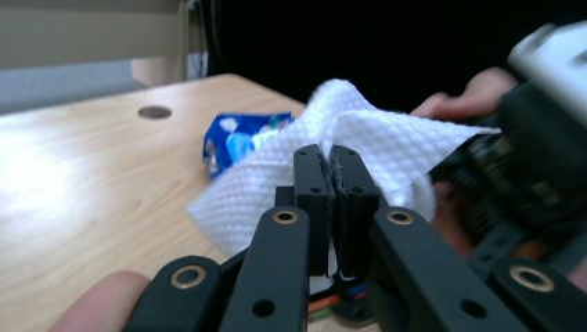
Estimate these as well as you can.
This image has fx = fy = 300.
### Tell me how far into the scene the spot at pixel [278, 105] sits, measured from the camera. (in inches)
approximately 22.8 in

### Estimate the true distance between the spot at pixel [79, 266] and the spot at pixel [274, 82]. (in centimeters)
approximately 120.9 cm

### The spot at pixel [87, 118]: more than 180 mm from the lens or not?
yes

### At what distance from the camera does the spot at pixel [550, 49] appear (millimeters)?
approximately 119 mm

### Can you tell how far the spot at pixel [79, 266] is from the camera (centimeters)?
approximately 23.1 cm

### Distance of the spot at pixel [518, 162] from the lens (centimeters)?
approximately 14.0 cm

